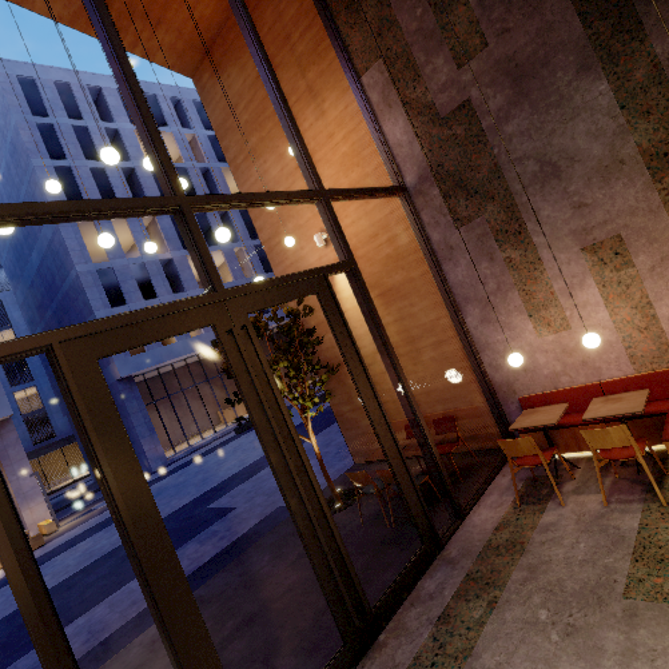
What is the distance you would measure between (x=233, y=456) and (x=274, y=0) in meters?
17.6

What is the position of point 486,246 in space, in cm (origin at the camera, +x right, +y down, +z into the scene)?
(232, -134, 630)

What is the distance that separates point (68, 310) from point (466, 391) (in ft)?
97.3

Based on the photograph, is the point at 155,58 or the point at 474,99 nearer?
the point at 474,99

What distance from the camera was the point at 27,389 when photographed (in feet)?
147

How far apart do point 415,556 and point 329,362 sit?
5.02 metres

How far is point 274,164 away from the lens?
8.82m

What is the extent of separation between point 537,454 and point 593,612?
2087 millimetres

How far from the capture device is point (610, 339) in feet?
18.2

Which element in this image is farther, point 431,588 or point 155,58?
point 155,58

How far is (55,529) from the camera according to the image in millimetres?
21019

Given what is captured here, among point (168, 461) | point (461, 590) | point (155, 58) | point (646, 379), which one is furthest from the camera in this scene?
point (168, 461)

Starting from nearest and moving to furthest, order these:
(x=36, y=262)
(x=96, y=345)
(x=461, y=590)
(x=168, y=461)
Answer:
(x=96, y=345)
(x=461, y=590)
(x=168, y=461)
(x=36, y=262)

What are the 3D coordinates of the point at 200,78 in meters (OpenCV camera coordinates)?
(-3.00, -5.83, 9.60)

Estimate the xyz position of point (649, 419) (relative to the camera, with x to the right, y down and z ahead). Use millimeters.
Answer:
(3857, 1038, 5067)

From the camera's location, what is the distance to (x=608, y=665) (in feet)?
9.67

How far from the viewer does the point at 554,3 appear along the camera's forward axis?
487 centimetres

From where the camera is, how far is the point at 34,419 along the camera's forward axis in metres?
49.3

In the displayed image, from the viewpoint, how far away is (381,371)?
8465 millimetres

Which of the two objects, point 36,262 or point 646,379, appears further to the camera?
point 36,262

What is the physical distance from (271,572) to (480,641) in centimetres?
369

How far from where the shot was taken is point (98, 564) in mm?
12534

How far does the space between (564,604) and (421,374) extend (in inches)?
178
